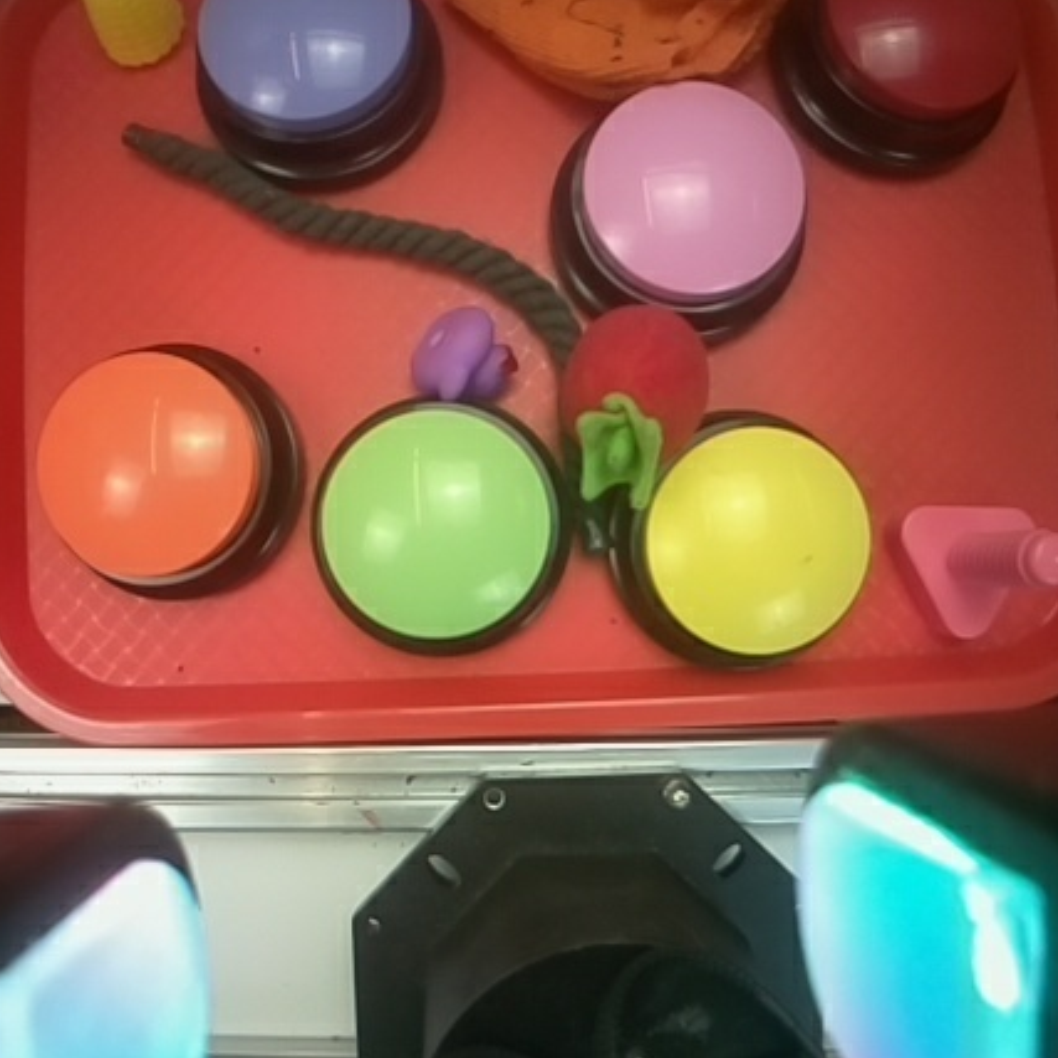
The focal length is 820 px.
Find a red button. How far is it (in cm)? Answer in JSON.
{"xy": [920, 35], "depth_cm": 25.3}
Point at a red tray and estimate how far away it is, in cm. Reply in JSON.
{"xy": [509, 692], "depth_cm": 27.8}
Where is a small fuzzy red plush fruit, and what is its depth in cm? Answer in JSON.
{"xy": [635, 365], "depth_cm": 23.4}
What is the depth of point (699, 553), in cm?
24.9
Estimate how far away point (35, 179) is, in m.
0.286
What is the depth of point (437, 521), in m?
0.248
